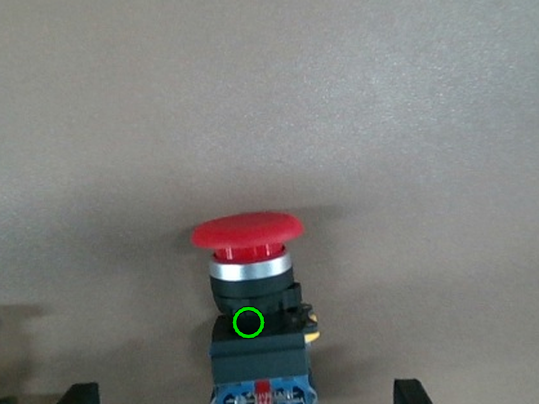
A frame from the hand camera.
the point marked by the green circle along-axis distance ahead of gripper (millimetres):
10
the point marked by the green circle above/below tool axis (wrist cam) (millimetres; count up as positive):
20
